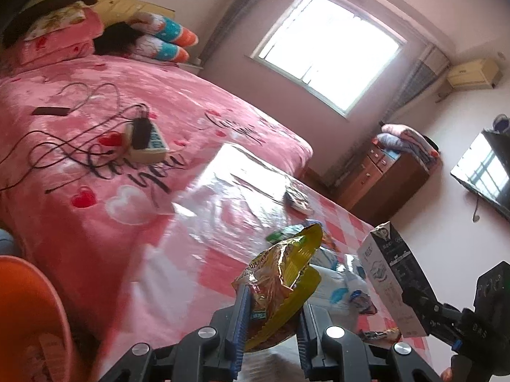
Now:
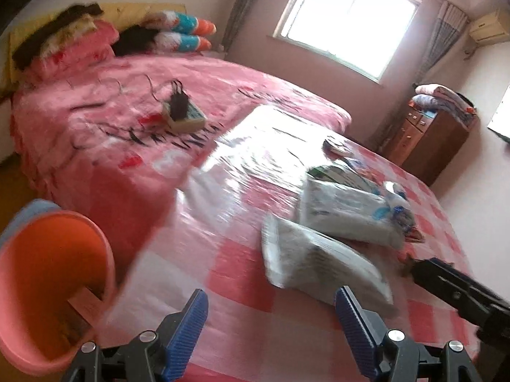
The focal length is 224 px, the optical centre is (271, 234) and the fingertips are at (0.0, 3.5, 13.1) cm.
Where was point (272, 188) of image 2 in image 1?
[230, 264]
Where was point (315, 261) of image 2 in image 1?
[273, 368]
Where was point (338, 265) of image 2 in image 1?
[292, 367]
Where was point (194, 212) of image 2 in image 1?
[151, 307]
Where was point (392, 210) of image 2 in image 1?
[350, 293]
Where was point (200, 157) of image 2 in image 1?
[156, 225]
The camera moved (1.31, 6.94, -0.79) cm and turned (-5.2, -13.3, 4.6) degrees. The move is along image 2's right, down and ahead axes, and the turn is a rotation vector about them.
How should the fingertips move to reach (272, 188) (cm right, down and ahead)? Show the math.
In image 1: (230, 264)
Lens distortion: small
Without the rotation = (230, 264) rotated by (5.2, 13.3, -4.6) degrees = (284, 244)
Shift in y = 244 − 188 = 56 px
Pixels from centre = 244 − 234 = 10 px
Depth = (focal length × move down − pixels from centre × move ahead) / shift = (224 × 6.94 − 10 × (-0.79)) / 56 = (1554.56 − (-7.9)) / 56 = 1562.46 / 56 = 27.9 cm
Right of the camera = (x − centre x) × depth / focal length = (272 − 271) × 27.9 / 224 = 0.1 cm
Down from the camera = (y − centre y) × depth / focal length = (188 − 234) × 27.9 / 224 = -5.7 cm
Offset = (right, down, depth) − fingertips = (0.1, -5.7, 27.9) − (0.0, 3.5, 13.1) = (0.1, -9.2, 14.8) cm
Between the fingers? no
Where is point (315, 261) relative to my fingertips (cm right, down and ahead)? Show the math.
In image 1: (273, 368)
Lens distortion: too large to triangulate
Depth ≈ 16.7 cm
Right of the camera = (x − centre x) × depth / focal length = (315 − 271) × 16.7 / 224 = 3.3 cm
Down from the camera = (y − centre y) × depth / focal length = (261 − 234) × 16.7 / 224 = 2.0 cm
Offset = (right, down, depth) − fingertips = (3.3, 2.0, 16.7) − (0.0, 3.5, 13.1) = (3.3, -1.5, 3.6) cm
Between the fingers? no
